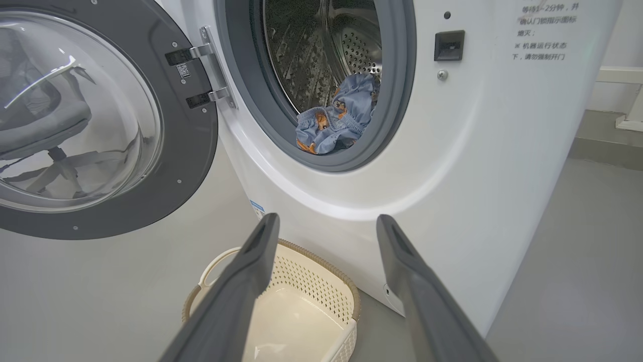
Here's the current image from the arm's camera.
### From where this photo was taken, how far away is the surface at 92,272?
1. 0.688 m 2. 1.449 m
1. 0.688 m

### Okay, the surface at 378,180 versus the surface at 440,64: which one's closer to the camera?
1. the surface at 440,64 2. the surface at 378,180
1. the surface at 440,64

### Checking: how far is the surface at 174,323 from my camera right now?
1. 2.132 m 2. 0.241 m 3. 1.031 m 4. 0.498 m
4. 0.498 m

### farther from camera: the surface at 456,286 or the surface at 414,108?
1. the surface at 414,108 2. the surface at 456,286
2. the surface at 456,286

